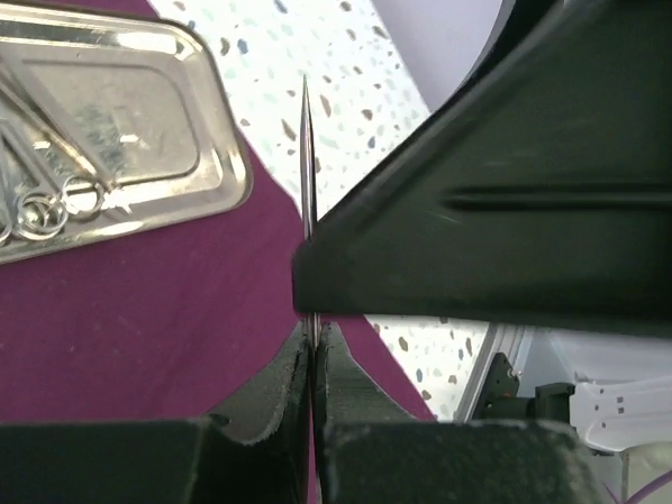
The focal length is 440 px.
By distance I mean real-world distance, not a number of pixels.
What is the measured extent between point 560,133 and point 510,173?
0.012m

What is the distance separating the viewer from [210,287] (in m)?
0.352

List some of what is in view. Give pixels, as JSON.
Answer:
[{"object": "slim pointed instrument", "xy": [307, 192]}]

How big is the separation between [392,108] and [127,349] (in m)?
0.455

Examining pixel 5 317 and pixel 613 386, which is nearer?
pixel 5 317

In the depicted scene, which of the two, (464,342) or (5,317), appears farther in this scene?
(464,342)

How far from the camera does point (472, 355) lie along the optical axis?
612 millimetres

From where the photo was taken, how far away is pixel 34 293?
268 millimetres

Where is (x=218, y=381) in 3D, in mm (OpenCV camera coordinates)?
(-91, 100, 340)

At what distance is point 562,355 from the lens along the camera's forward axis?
2.734ft

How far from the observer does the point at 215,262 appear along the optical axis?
360 millimetres

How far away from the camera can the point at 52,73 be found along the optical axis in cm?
30.0

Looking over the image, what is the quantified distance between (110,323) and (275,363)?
0.236 meters

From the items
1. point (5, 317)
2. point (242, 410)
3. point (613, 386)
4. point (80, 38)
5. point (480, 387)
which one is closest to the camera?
point (242, 410)

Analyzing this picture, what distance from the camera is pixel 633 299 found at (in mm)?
83

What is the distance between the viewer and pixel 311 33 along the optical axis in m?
0.510

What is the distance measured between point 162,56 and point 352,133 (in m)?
0.231

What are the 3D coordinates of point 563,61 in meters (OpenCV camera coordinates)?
(0.043, -0.036, 0.082)
